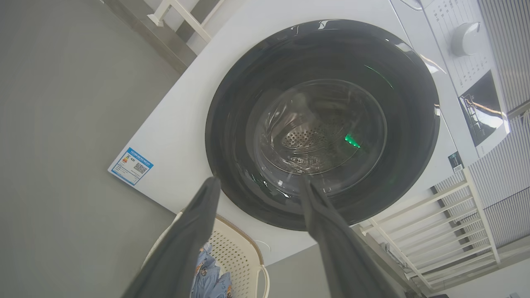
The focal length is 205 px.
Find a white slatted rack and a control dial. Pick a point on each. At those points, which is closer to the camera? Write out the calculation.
White slatted rack: at (434, 224), depth ≈ 175.5 cm
Control dial: at (467, 38), depth ≈ 33.1 cm
Depths: 33.1 < 175.5
Closer to the camera: control dial
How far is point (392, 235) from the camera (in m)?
1.86
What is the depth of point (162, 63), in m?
1.08
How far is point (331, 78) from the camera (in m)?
0.39
